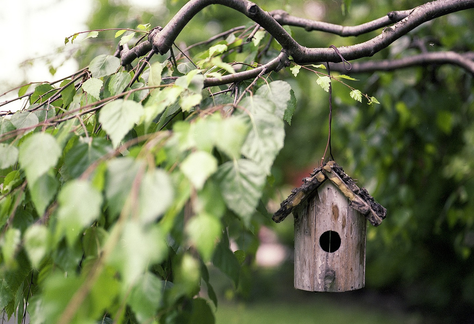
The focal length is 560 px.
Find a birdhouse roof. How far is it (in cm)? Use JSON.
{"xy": [344, 187], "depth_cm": 84.9}
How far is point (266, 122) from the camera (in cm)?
63.0
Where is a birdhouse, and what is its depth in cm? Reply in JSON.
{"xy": [330, 230], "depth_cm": 87.8}
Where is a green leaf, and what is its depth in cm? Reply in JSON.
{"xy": [78, 208], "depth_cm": 54.5}
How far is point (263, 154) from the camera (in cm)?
61.3
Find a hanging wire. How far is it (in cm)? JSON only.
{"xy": [331, 101], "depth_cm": 81.3}
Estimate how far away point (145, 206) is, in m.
0.536
